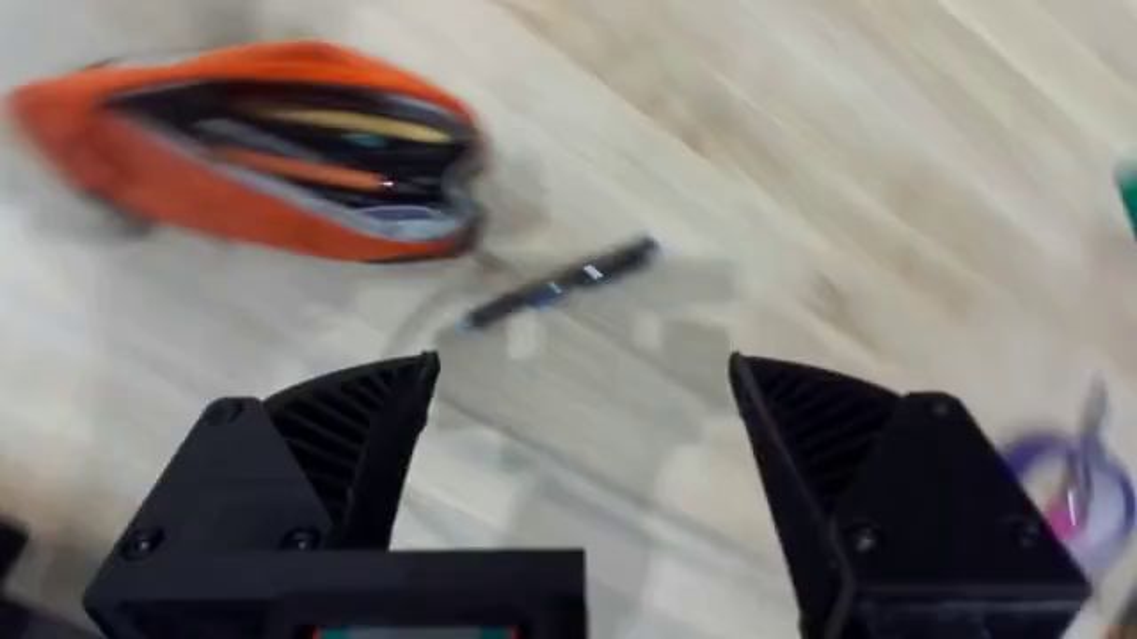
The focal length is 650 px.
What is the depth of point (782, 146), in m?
0.44
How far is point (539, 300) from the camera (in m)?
0.42
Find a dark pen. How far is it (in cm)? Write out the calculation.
Pixel: (594, 272)
Edges: (459, 325), (657, 246)
Size in the image = sqrt((657 - 459)^2 + (325 - 246)^2) = 213 px
True size: about 13.9 cm
Distance from the camera = focal length * true size / size in the image = 650 * 13.9 / 213 = 42.4 cm
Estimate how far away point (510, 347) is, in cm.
42.2
